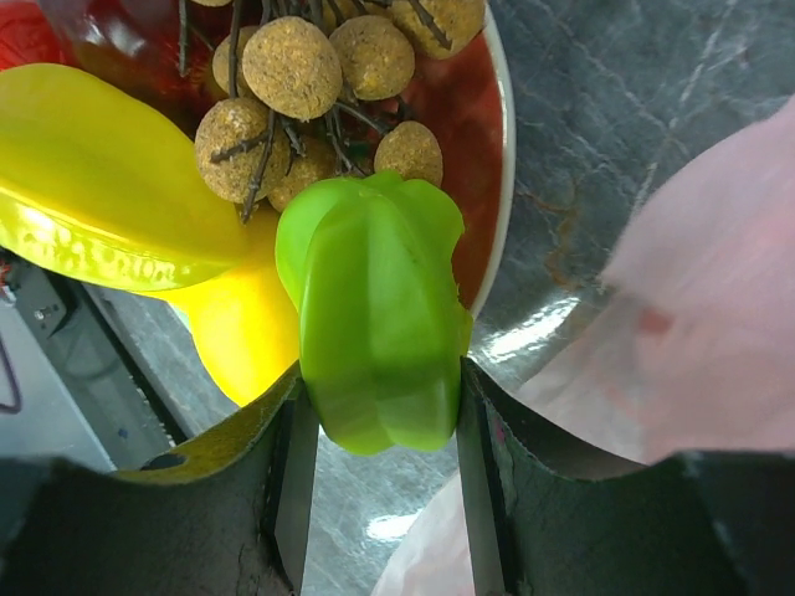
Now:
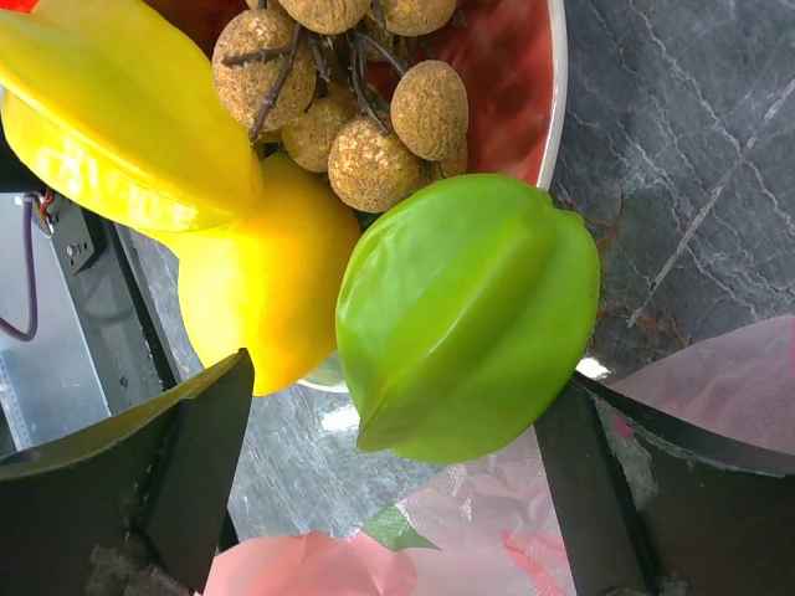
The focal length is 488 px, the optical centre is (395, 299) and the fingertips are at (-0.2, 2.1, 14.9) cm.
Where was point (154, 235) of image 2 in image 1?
[157, 294]
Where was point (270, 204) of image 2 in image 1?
[257, 248]
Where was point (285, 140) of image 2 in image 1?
[265, 198]
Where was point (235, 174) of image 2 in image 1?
[223, 228]
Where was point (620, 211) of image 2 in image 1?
[575, 196]
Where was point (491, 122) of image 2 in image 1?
[451, 142]
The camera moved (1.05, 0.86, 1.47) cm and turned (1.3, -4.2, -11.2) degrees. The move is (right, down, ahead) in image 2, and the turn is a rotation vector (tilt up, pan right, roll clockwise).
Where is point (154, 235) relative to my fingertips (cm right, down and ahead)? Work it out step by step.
Match in image 1: (157, 294)
Lens distortion: small
Without the rotation = (157, 294) rotated by (-1.3, 4.2, 11.2) degrees = (204, 264)
Disparity in x = 204 - 154 = 50 px
Pixels from centre = 204 - 395 = -191 px
Depth = (focal length * move right - pixels from centre * move ahead) / disparity = (488 * 1.05 - (-191) * 1.47) / 50 = (512.4 - (-280.77)) / 50 = 793.17 / 50 = 15.9 cm
Right of the camera = (x - centre x) * depth / focal length = (154 - 395) * 15.9 / 488 = -7.9 cm
Down from the camera = (y - centre y) * depth / focal length = (235 - 299) * 15.9 / 488 = -2.1 cm
From the fingertips = (right, down, depth) - fingertips = (-7.9, -2.1, 15.9) - (-0.2, 2.1, 14.9) = (-7.7, -4.2, 1.0) cm
Is that point where the fingertips would close? no
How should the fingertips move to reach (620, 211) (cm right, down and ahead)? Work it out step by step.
Match in image 1: (575, 196)
Lens distortion: small
Without the rotation = (575, 196) rotated by (-1.3, 4.2, 11.2) degrees = (632, 246)
Disparity in y = 246 - 211 = 35 px
Pixels from centre = 246 - 299 = -53 px
Depth = (focal length * move down - pixels from centre * move ahead) / disparity = (488 * 0.86 - (-53) * 1.47) / 35 = (419.68 - (-77.91)) / 35 = 497.59 / 35 = 14.2 cm
Right of the camera = (x - centre x) * depth / focal length = (620 - 395) * 14.2 / 488 = 6.5 cm
Down from the camera = (y - centre y) * depth / focal length = (211 - 299) * 14.2 / 488 = -2.6 cm
From the fingertips = (right, down, depth) - fingertips = (6.5, -2.6, 14.2) - (-0.2, 2.1, 14.9) = (6.7, -4.7, -0.7) cm
Is that point where the fingertips would close? no
